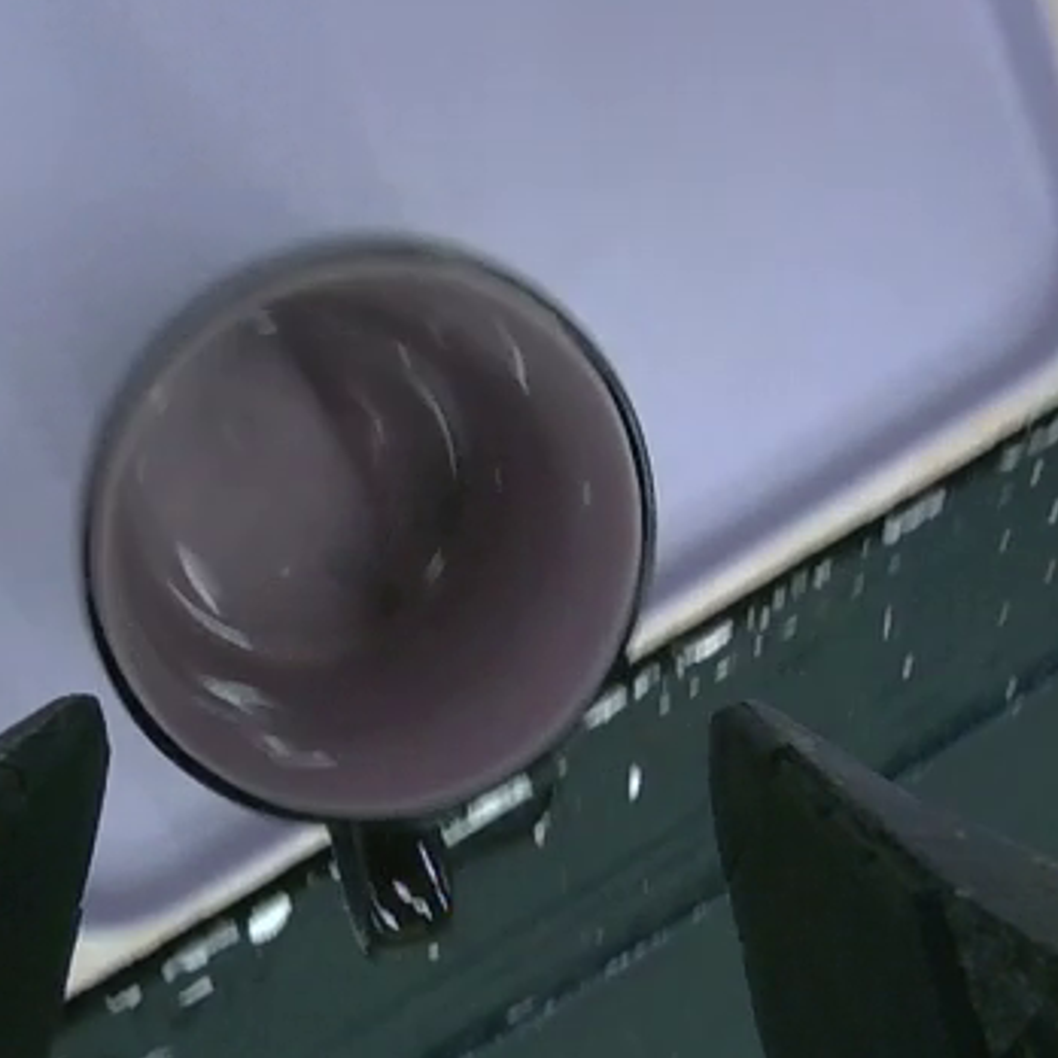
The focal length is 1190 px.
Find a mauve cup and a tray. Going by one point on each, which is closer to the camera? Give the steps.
Mauve cup: at (363, 527), depth: about 25.5 cm
Tray: at (25, 95), depth: about 23.1 cm
Compare the depths: 23.1 < 25.5
Answer: tray
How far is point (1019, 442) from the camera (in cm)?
30.4
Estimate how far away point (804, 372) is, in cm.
28.3
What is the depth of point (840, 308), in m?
0.28
